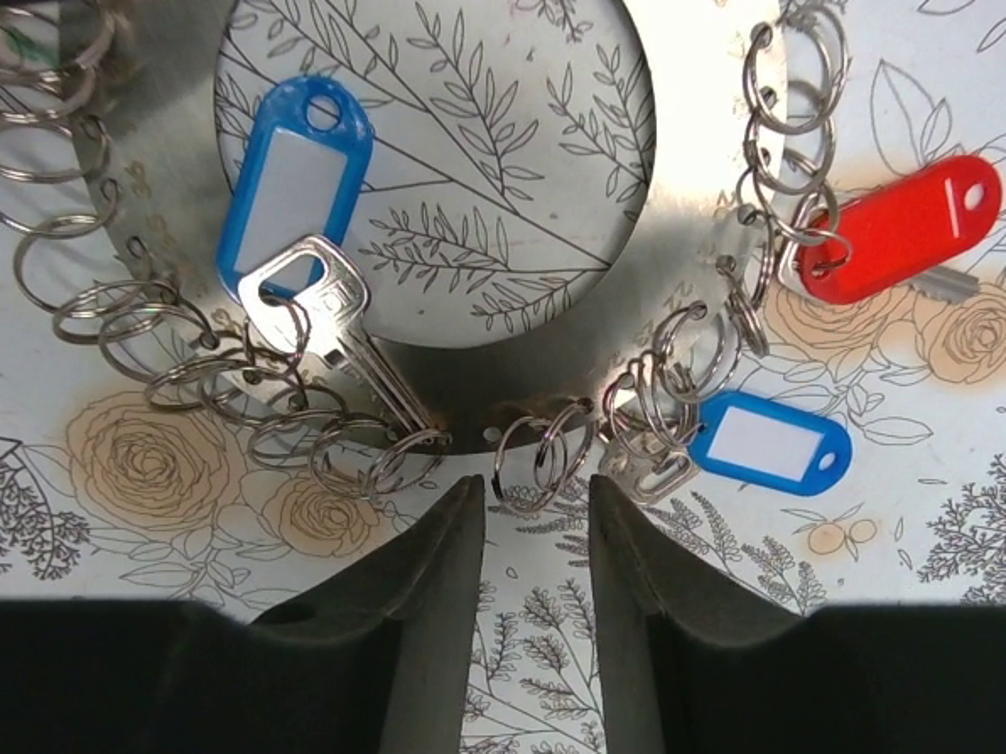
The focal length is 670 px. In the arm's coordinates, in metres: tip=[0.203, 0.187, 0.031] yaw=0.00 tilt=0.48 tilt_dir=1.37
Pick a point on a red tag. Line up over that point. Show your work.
Red tag: pixel (924, 220)
Spot straight below the gripper: (528, 451)
Gap right in the picture: about 0.090 m
Gap up in the picture: about 0.057 m
Picture right, in the arm's axes = (cos(yaw), sin(yaw)) = (cos(0.00), sin(0.00)) = (1.000, 0.000)
Picture up, in the arm's axes = (-sin(yaw), cos(yaw)) = (0.000, 1.000)
Move = gap right * picture right + gap up * picture up = 0.090 * (1.000, 0.000) + 0.057 * (0.000, 1.000) = (0.090, 0.057) m
Goal = tip + move = (0.203, 0.187) + (0.090, 0.057) = (0.293, 0.244) m
Length of the move = sqrt(0.090^2 + 0.057^2) = 0.107 m
Lined up before the move (within 0.02 m)? 0.107 >= 0.02, so no
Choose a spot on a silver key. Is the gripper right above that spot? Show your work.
Silver key: pixel (335, 304)
Spot straight below the gripper: (528, 451)
Gap right in the picture: about -0.043 m
Gap up in the picture: about 0.040 m
Picture right, in the arm's axes = (cos(yaw), sin(yaw)) = (cos(0.00), sin(0.00)) = (1.000, 0.000)
Picture up, in the arm's axes = (-sin(yaw), cos(yaw)) = (0.000, 1.000)
Move = gap right * picture right + gap up * picture up = -0.043 * (1.000, 0.000) + 0.040 * (0.000, 1.000) = (-0.043, 0.040) m
Goal = tip + move = (0.203, 0.187) + (-0.043, 0.040) = (0.160, 0.227) m
Length of the move = sqrt((-0.043)^2 + 0.040^2) = 0.059 m
Lined up (within 0.02 m)? 0.059 >= 0.02, so no
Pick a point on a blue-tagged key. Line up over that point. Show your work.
Blue-tagged key: pixel (760, 441)
Spot straight below the gripper: (528, 451)
Gap right in the picture: about 0.060 m
Gap up in the picture: about 0.001 m
Picture right, in the arm's axes = (cos(yaw), sin(yaw)) = (cos(0.00), sin(0.00)) = (1.000, 0.000)
Picture up, in the arm's axes = (-sin(yaw), cos(yaw)) = (0.000, 1.000)
Move = gap right * picture right + gap up * picture up = 0.060 * (1.000, 0.000) + 0.001 * (0.000, 1.000) = (0.060, 0.001) m
Goal = tip + move = (0.203, 0.187) + (0.060, 0.001) = (0.263, 0.188) m
Length of the move = sqrt(0.060^2 + 0.001^2) = 0.060 m
Lined up before the move (within 0.02 m)? 0.060 >= 0.02, so no
